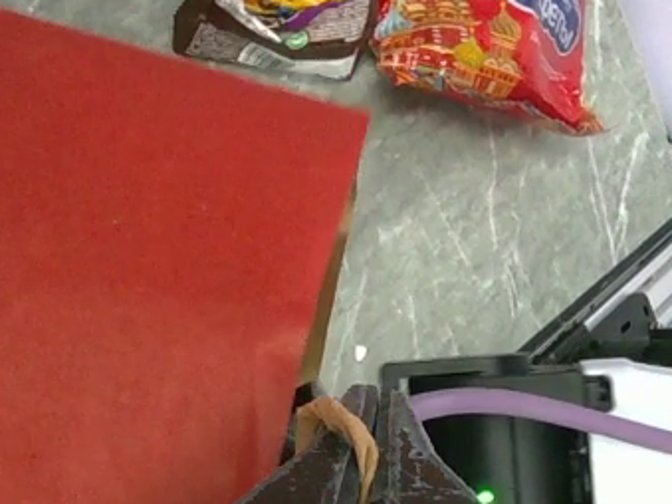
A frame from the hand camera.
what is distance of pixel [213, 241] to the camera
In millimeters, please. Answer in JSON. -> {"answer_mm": 177}
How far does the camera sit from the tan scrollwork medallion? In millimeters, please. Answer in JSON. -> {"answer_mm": null}
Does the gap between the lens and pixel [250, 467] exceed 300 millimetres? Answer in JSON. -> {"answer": false}
